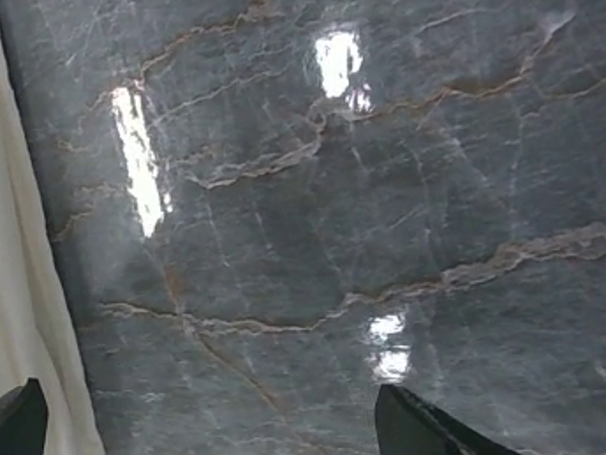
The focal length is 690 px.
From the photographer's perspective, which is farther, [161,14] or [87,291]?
[87,291]

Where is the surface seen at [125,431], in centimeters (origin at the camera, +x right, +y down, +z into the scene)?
(-5.7, 6.5, 21.2)

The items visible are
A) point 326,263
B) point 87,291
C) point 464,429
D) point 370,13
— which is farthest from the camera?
point 87,291

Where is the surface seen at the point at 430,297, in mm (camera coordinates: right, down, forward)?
(28, 16, 155)

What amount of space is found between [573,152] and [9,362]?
0.163 meters

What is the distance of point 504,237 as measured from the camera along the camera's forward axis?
144 mm

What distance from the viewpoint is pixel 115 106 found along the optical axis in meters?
0.174

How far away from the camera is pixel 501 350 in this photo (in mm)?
152

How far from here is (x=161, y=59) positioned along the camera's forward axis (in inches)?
6.47

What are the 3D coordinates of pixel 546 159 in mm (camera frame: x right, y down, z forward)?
(45, -12, 137)

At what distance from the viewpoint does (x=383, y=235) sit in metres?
0.155

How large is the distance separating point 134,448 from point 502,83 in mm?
154

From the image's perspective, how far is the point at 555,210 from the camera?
5.47 inches

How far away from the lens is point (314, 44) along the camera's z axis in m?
0.148

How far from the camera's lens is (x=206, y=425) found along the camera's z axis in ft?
0.641

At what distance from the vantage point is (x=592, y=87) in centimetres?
13.0

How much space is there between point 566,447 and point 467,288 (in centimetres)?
4.1

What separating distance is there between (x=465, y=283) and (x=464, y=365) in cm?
2.0

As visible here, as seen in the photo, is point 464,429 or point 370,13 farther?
point 370,13

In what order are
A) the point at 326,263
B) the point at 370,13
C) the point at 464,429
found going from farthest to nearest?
the point at 326,263
the point at 370,13
the point at 464,429

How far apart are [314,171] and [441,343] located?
4.8cm

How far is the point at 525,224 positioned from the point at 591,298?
0.019 meters

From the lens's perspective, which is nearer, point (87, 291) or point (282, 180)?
point (282, 180)
